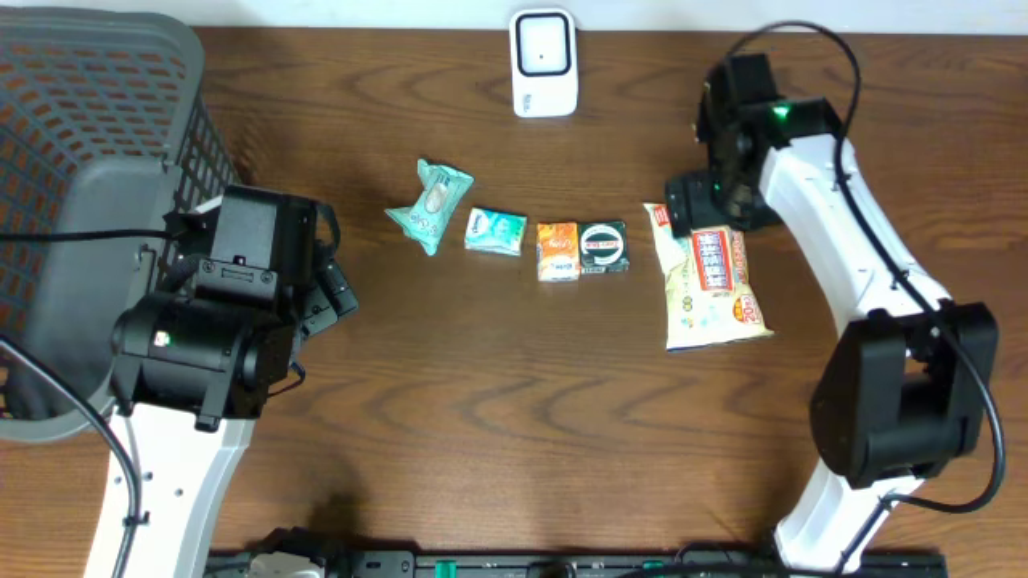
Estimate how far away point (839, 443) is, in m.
0.503
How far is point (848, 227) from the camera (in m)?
0.520
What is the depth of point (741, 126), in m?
0.611
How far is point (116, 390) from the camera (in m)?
0.400
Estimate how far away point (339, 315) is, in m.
0.617
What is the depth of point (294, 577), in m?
0.640
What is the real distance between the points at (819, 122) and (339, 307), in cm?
42.1
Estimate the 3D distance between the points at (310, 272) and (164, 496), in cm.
23.4
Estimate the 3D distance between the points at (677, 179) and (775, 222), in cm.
11.3
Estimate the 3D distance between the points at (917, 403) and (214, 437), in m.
0.444
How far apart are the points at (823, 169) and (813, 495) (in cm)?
26.8
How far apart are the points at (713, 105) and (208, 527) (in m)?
0.559
